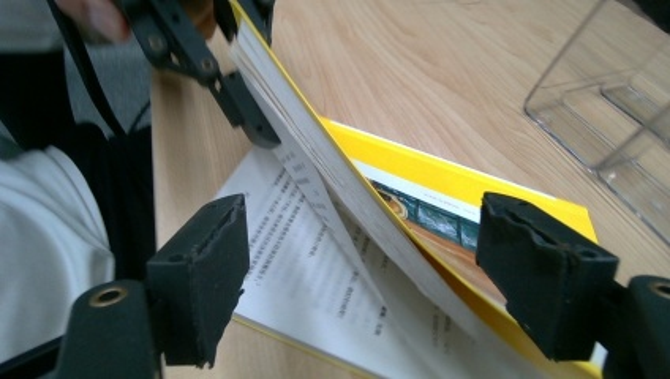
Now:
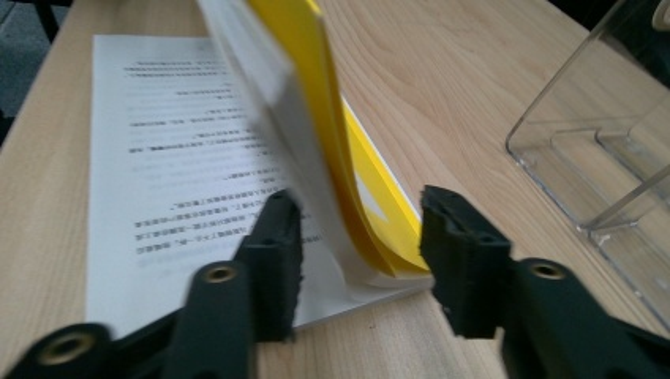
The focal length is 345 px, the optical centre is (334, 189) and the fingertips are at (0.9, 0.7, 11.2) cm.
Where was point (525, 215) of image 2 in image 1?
[545, 165]
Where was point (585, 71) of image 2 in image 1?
[593, 31]
